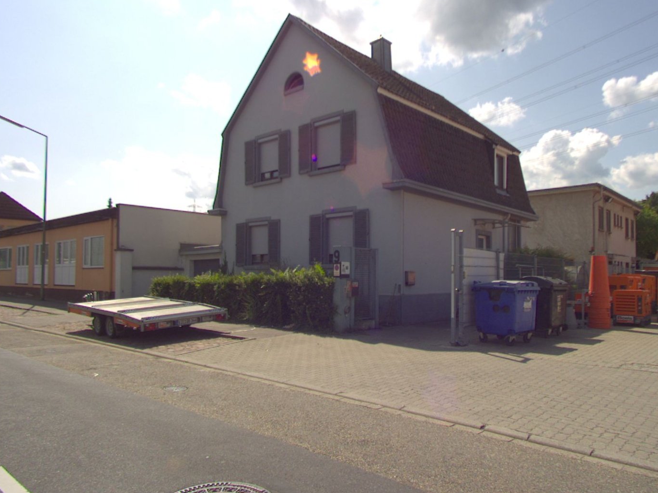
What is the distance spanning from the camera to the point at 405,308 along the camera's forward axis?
44.7ft

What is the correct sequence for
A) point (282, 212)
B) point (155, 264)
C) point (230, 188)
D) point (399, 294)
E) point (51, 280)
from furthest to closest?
point (51, 280) → point (155, 264) → point (230, 188) → point (282, 212) → point (399, 294)

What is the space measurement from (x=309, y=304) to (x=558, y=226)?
2150 centimetres

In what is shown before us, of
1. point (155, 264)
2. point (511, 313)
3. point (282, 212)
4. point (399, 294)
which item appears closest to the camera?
point (511, 313)

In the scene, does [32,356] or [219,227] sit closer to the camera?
[32,356]

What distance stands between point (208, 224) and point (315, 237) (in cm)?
593

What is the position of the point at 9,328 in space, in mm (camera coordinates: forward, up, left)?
(18870, -3062, 12312)

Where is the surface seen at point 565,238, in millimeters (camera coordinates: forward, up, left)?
(27611, 444, -13928)

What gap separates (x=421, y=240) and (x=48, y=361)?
33.2ft

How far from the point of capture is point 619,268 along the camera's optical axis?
3115 cm

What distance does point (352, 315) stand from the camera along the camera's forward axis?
1171cm

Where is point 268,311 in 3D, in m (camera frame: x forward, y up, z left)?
(12.93, -1.71, 1.63)

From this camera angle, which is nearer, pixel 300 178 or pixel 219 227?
pixel 300 178

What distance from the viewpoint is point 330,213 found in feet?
51.6

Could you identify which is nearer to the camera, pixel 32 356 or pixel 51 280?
pixel 32 356

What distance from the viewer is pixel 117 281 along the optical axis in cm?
1959

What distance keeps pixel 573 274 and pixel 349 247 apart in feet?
25.4

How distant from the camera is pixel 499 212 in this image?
18.5 metres

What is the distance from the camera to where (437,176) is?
15.9 meters

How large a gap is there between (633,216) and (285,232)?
2899 centimetres

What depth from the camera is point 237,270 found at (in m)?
18.9

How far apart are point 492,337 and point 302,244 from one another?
823 cm

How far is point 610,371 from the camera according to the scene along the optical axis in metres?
8.56
